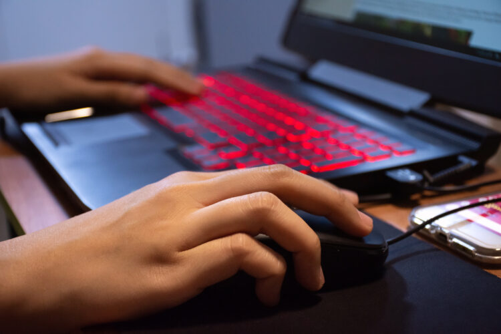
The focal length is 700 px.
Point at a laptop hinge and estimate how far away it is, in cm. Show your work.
Pixel: (368, 85)
Edges: (309, 68), (425, 103)
Size in the image = sqrt((425 - 309)^2 + (103 - 68)^2) = 121 px
Actual size ≈ 10.3 cm
Depth = focal length * actual size / size in the image = 700 * 10.3 / 121 = 59.6 cm
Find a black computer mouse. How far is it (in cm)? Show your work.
Pixel: (341, 254)
Edges: (260, 238), (383, 264)
Size in the image = sqrt((383 - 260)^2 + (264 - 238)^2) = 126 px
Actual size ≈ 6.8 cm
Depth = focal length * actual size / size in the image = 700 * 6.8 / 126 = 37.8 cm
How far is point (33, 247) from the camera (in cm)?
37.7
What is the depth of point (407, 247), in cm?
40.8
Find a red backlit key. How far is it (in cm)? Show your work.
Pixel: (336, 163)
Edges: (311, 168), (363, 159)
Size in the image = sqrt((363 - 311)^2 + (168 - 159)^2) = 53 px
Actual size ≈ 3.4 cm
Depth = focal length * actual size / size in the image = 700 * 3.4 / 53 = 44.9 cm
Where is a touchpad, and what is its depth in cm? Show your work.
Pixel: (97, 129)
Edges: (47, 131), (146, 127)
Size in the image = sqrt((146 - 47)^2 + (131 - 127)^2) = 99 px
Actual size ≈ 7.8 cm
Depth = focal length * actual size / size in the image = 700 * 7.8 / 99 = 55.2 cm
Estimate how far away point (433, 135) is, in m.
0.509
